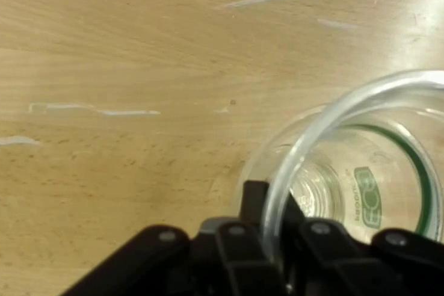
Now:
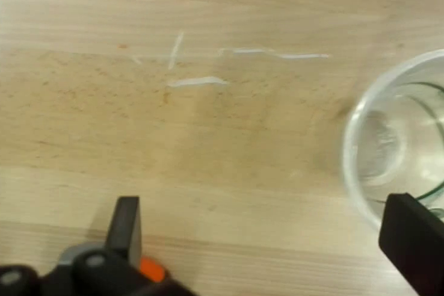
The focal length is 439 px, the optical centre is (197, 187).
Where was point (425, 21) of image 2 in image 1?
[256, 78]
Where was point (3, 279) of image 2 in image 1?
on the gripper
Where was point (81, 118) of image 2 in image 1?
out of view
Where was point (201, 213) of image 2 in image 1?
out of view
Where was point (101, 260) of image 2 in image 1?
on the gripper
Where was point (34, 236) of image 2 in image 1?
out of view
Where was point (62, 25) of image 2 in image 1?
out of view
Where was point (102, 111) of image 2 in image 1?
out of view
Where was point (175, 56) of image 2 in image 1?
out of view
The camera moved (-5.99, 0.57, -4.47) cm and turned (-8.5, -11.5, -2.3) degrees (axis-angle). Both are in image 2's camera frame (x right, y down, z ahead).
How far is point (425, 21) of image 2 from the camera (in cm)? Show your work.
Match in image 1: (256, 78)
Lens distortion: small
Without the rotation = (256, 78) rotated by (8.5, 11.5, 2.3) degrees = (362, 2)
Parallax in x = 362 - 425 = -63 px
Pixels from centre = 362 - 197 = 165 px
Depth = (focal length * move right - pixels from centre * move ahead) / parallax = (439 * (-5.99) - 165 * (-4.47)) / (-63) = (-2629.61 - (-737.55)) / (-63) = -1892.06 / (-63) = 30.0 cm
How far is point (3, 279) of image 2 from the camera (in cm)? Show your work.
Match in image 1: it moves with the camera, so can't triangulate
Depth by eye ≈ 10.4 cm
